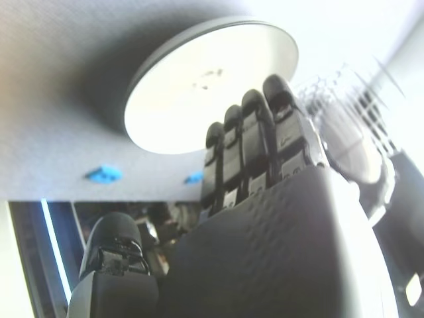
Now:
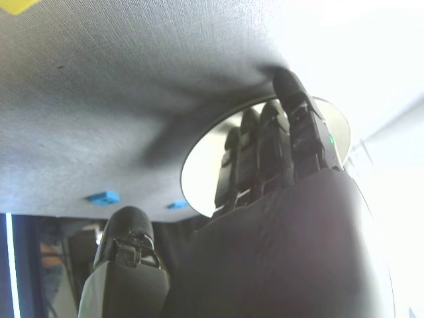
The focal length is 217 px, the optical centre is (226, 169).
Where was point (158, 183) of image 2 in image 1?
[136, 148]
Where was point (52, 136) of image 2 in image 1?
out of view
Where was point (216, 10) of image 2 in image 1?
out of view
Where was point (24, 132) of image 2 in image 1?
out of view
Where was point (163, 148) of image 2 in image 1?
[101, 96]
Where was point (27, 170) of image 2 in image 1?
out of view
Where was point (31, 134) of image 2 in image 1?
out of view
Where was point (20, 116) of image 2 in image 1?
out of view
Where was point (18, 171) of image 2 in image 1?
out of view
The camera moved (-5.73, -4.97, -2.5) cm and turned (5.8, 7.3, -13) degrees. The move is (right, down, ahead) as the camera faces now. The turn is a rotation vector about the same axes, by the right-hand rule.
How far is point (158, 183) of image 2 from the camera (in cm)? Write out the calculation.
Same point in image 1: (136, 148)
Lens distortion: small
With the camera's turn undone = (136, 148) rotated by (-5.8, -7.3, 13) degrees = (108, 145)
Disparity in x = 108 - 158 = -50 px
Pixels from centre = 108 - 226 = -118 px
Depth = (focal length · move right - pixels from centre · move ahead) / disparity = (217 · (-5.73) - (-118) · (-2.5)) / (-50) = (-1243.41 - 295) / (-50) = -1538.41 / (-50) = 30.8 cm
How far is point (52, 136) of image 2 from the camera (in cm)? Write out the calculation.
Same point in image 1: out of view, so can't triangulate
Estimated depth ≈ 14.2 cm
